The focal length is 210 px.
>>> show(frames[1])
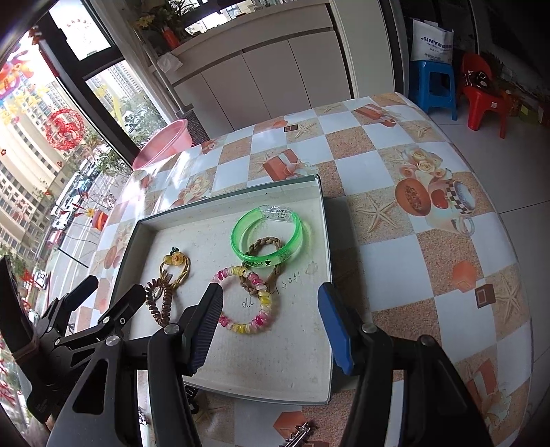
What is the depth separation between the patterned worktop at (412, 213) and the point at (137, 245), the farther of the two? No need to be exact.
approximately 0.11 metres
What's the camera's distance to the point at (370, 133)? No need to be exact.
approximately 0.26 metres
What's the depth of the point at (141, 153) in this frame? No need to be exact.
approximately 1.02 metres
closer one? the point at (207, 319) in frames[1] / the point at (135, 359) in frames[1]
the point at (135, 359) in frames[1]
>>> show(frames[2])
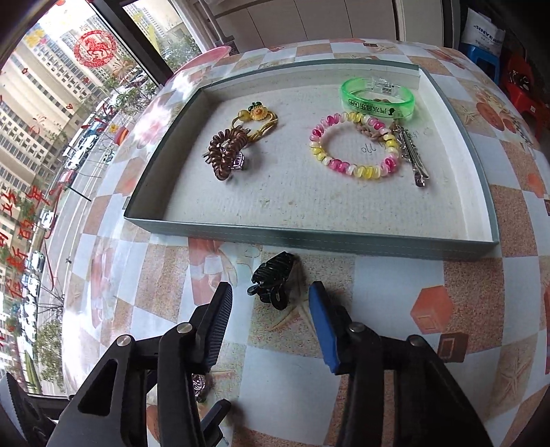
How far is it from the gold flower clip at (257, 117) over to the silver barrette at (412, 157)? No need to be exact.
approximately 0.16 metres
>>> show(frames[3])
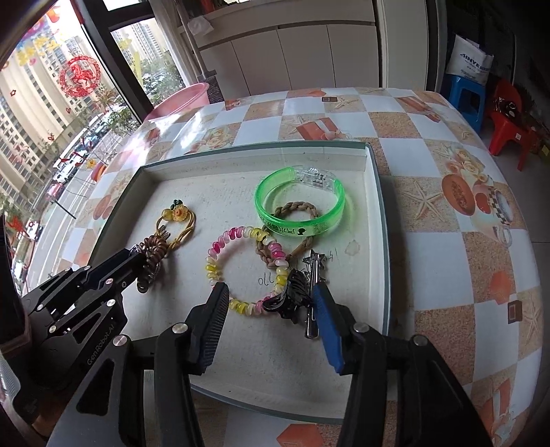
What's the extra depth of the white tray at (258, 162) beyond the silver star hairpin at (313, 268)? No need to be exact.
approximately 0.07 metres
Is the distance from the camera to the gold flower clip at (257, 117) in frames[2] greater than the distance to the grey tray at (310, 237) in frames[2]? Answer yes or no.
yes
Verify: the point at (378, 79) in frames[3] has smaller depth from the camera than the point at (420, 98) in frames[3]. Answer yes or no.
no
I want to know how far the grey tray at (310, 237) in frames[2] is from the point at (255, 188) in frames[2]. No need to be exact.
approximately 0.08 metres
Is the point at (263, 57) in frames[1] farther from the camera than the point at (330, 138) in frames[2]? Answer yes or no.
yes
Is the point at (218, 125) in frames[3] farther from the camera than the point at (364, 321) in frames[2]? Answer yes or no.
yes
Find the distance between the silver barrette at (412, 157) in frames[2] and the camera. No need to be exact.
approximately 0.12 metres
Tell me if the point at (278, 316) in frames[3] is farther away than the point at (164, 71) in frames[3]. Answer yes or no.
no
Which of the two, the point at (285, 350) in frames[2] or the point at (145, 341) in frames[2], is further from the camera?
the point at (285, 350) in frames[2]
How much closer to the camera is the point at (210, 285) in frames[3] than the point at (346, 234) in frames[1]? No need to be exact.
0.04 metres
